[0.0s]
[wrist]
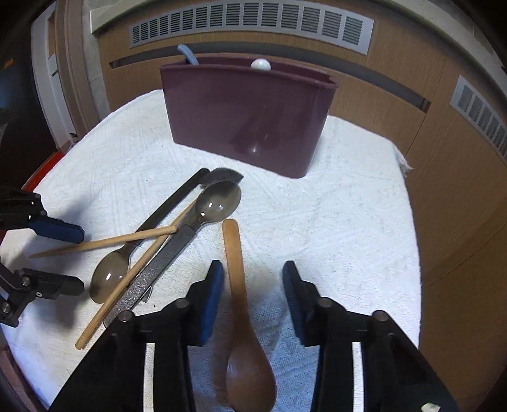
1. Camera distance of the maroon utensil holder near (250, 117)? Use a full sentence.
The distance from the camera to the maroon utensil holder near (250, 117) is 162 mm.
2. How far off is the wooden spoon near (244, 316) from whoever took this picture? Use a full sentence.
The camera depth at the wooden spoon near (244, 316) is 113 mm.
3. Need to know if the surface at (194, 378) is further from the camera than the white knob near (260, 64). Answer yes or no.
no
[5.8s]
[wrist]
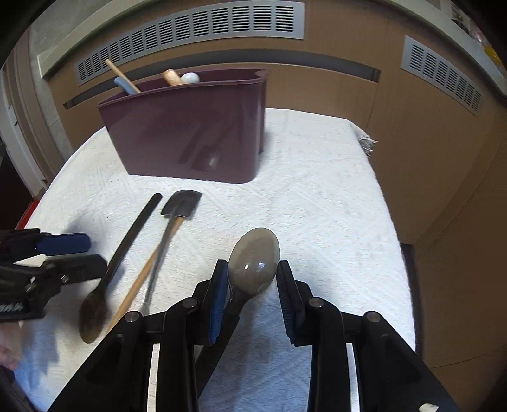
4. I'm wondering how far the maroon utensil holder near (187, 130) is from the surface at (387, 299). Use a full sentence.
A string stretched from the surface at (387, 299) to the maroon utensil holder near (187, 130) would measure 220 mm.
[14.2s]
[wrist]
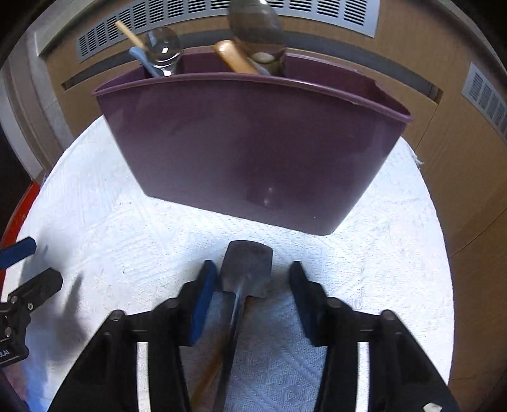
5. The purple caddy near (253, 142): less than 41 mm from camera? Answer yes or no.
no
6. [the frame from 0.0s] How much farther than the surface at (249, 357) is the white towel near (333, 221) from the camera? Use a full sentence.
The front-to-back separation from the surface at (249, 357) back to the white towel near (333, 221) is 76 mm.
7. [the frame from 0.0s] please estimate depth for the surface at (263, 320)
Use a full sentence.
The depth of the surface at (263, 320) is 115 mm.
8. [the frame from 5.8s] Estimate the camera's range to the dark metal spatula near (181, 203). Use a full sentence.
Looking through the camera, the dark metal spatula near (181, 203) is about 177 mm away.
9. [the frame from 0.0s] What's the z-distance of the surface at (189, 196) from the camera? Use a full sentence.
From the look of it, the surface at (189, 196) is 175 mm from the camera.
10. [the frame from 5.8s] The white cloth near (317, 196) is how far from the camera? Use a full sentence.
From the lens, the white cloth near (317, 196) is about 184 mm away.
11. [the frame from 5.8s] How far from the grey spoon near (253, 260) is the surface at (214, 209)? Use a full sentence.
In the real scene, the surface at (214, 209) and the grey spoon near (253, 260) are separated by 75 mm, point to point.
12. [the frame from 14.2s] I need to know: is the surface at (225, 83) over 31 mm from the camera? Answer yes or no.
yes
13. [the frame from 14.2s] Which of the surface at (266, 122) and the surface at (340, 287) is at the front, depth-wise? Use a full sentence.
Measured from the camera, the closer of the surface at (266, 122) and the surface at (340, 287) is the surface at (266, 122).
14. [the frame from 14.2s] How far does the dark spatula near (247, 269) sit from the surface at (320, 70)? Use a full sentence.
As the crow flies, the surface at (320, 70) to the dark spatula near (247, 269) is 144 mm.
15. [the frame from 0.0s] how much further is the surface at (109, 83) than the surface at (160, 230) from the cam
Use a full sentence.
From the camera, the surface at (109, 83) is more distant than the surface at (160, 230) by 287 mm.
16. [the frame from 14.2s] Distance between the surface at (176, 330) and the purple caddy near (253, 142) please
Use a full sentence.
Going straight from the surface at (176, 330) to the purple caddy near (253, 142) covers 90 mm.
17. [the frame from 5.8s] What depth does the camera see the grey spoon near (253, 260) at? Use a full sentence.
Seen from the camera, the grey spoon near (253, 260) lies at a depth of 119 mm.
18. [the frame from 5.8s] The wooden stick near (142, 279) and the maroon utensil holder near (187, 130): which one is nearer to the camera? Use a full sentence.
For the wooden stick near (142, 279) versus the maroon utensil holder near (187, 130), closer to the camera is the wooden stick.
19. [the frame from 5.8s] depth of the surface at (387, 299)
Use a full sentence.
The depth of the surface at (387, 299) is 117 mm.
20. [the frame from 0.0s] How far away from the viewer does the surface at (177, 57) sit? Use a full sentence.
Seen from the camera, the surface at (177, 57) lies at a depth of 327 mm.
